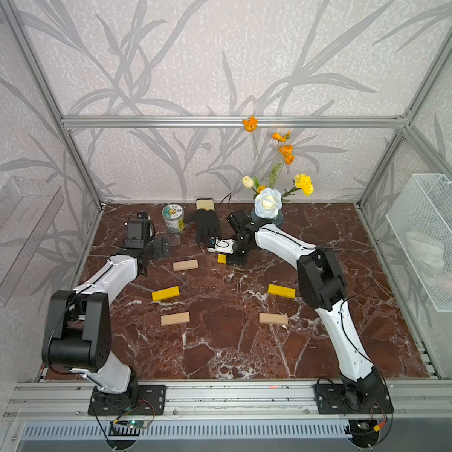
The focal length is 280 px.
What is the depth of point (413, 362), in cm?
81.9
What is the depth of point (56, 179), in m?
0.978
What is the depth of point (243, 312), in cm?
91.6
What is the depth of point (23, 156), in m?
0.809
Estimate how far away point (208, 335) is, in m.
0.867
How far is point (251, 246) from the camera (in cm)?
80.0
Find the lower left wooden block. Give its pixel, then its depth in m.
(181, 317), 0.892 m
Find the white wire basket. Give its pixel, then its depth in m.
(443, 245), 0.785 m
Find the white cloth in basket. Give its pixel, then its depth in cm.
(428, 254), 77.4 cm
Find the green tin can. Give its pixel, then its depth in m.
(173, 214), 1.085 m
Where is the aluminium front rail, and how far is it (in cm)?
(26, 401), 76.7 cm
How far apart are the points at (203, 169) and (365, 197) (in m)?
0.732
